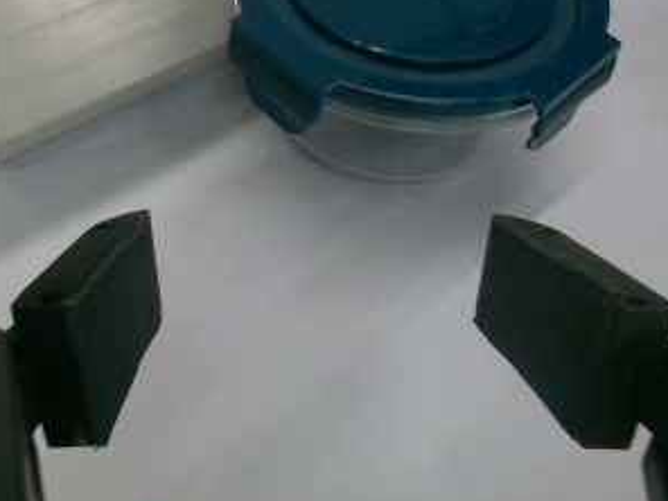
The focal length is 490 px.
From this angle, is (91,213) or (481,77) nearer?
(481,77)

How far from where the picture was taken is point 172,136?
234mm

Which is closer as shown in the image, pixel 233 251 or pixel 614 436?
pixel 614 436

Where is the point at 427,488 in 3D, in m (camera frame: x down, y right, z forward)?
(0.081, 0.032, 0.169)

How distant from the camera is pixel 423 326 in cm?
20.0

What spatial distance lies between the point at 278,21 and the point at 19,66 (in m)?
0.146

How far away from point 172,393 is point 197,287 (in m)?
0.044

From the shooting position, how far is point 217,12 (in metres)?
0.263

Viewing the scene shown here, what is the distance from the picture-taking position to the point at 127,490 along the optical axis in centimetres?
15.6

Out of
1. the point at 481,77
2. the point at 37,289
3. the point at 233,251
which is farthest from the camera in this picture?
the point at 233,251

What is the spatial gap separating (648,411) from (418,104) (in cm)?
11.7

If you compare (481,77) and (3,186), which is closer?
(481,77)

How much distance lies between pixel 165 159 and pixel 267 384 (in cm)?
11.8

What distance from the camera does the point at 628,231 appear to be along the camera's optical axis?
0.234m

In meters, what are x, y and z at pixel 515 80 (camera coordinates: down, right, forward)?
(-0.059, 0.062, 0.176)

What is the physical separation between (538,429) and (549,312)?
114mm

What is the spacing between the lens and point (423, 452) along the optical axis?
0.175m

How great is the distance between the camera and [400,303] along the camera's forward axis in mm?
204

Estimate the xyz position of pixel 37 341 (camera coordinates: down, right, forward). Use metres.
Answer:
(0.014, -0.045, 0.070)

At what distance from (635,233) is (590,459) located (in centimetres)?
10.7

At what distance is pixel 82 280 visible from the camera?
0.244ft

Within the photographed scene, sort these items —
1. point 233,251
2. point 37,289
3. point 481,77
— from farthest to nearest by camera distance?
point 233,251
point 481,77
point 37,289

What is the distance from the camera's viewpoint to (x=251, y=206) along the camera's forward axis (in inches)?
8.61
